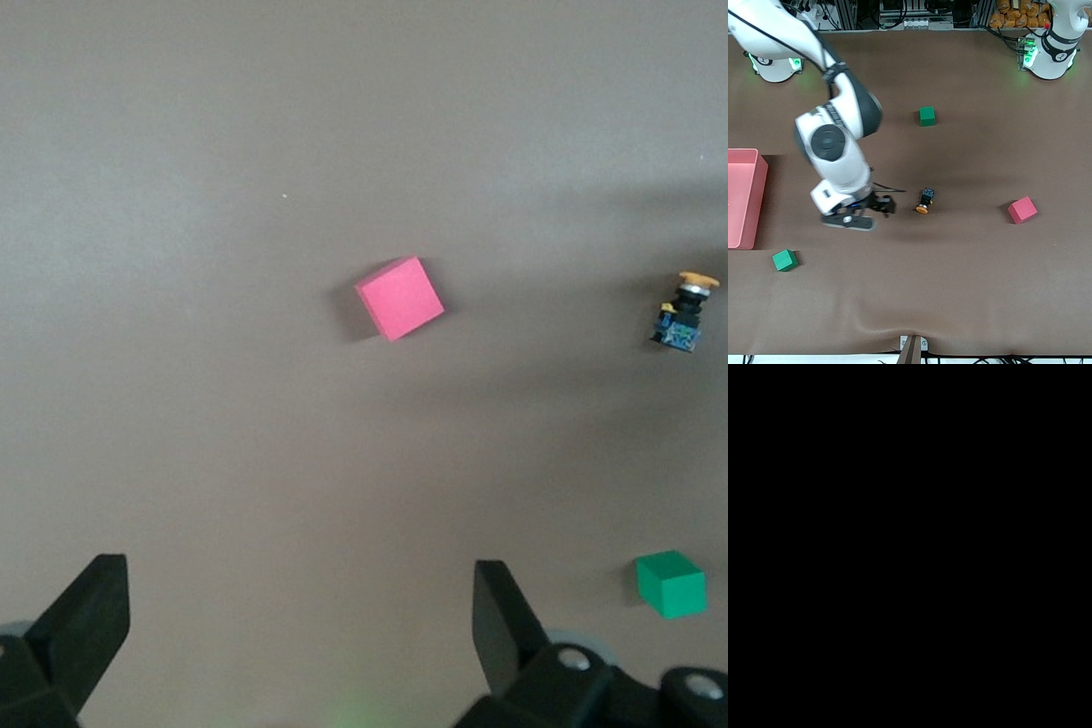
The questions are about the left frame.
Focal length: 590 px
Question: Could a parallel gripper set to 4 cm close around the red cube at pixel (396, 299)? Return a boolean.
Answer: false

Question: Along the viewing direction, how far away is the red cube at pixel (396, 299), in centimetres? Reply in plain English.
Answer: The z-distance from the camera to the red cube at pixel (396, 299) is 54.9 cm.

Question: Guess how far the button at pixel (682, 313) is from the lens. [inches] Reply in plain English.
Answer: The estimated depth of the button at pixel (682, 313) from the camera is 23.9 in.

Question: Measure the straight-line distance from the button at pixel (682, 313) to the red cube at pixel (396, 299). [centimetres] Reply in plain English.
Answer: The straight-line distance between the button at pixel (682, 313) and the red cube at pixel (396, 299) is 31.0 cm.

